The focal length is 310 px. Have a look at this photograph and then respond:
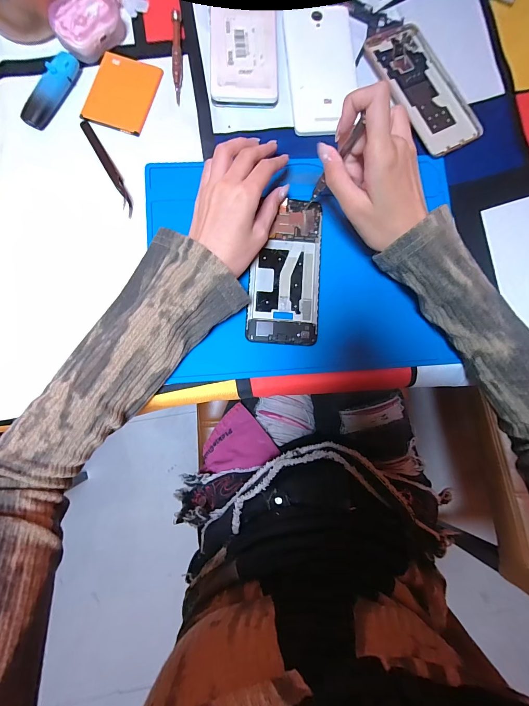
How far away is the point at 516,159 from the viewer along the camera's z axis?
343 millimetres

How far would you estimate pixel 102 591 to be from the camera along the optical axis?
95.2 cm

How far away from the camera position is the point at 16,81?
0.330m

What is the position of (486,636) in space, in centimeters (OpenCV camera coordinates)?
(73.3, 93.6, 101.8)

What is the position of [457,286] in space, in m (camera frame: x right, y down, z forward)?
(0.167, -0.057, 0.265)

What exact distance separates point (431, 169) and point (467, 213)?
0.063 metres

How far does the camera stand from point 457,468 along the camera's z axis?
1052mm

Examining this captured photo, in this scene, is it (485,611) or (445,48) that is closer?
(445,48)

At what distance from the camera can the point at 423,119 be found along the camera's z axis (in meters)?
0.340

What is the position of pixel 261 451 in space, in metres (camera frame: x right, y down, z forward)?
(-0.005, 0.143, 0.448)

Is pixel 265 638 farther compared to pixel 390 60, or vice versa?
pixel 390 60

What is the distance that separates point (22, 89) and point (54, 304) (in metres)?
0.261

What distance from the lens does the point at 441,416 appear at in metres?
1.083

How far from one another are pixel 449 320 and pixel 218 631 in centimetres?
32.0

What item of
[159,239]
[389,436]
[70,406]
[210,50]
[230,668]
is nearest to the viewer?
[230,668]

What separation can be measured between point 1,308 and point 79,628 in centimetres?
103.6

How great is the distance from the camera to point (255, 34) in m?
0.335

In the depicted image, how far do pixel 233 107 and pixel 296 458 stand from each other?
0.418m

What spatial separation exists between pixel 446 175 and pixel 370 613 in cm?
43.0

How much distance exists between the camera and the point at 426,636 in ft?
0.788

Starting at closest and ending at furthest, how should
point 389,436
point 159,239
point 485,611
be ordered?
1. point 159,239
2. point 389,436
3. point 485,611

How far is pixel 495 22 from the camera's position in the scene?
362 millimetres
